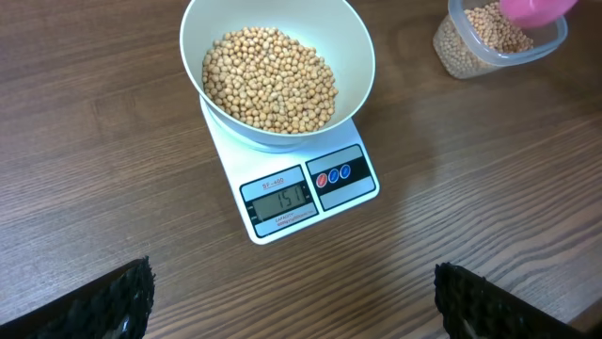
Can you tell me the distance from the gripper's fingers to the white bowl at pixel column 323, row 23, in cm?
28.7 centimeters.
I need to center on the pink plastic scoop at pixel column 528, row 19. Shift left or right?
Right.
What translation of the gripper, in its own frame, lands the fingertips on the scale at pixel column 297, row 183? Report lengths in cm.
0.5 centimeters to the left; 7.9 centimeters down; 20.7 centimeters forward.
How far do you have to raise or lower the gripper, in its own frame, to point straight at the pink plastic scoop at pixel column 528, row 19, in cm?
7.5 centimeters up.
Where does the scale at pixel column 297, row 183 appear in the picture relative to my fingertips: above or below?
Above.
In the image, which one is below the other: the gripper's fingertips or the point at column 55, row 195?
The gripper's fingertips.
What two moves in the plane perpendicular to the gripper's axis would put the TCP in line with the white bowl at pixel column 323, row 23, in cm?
2.1 centimeters to the right; 7.0 centimeters up.
